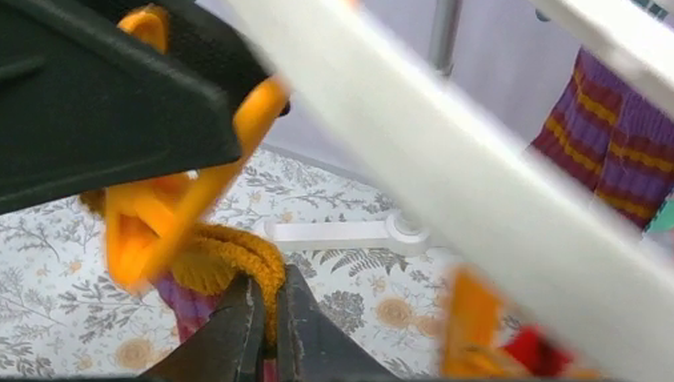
In this image, the depth of the point at (317, 200) is roughly seven hundred eighty-two millimetres.
Weighing the point at (85, 140) against the point at (522, 81) for camera distance, the nearer is the point at (85, 140).
The extra depth of the point at (377, 286) over the point at (613, 139) is two hundred thirteen millimetres.
Between the point at (144, 213) and the point at (9, 260), the object deeper in the scene is the point at (9, 260).
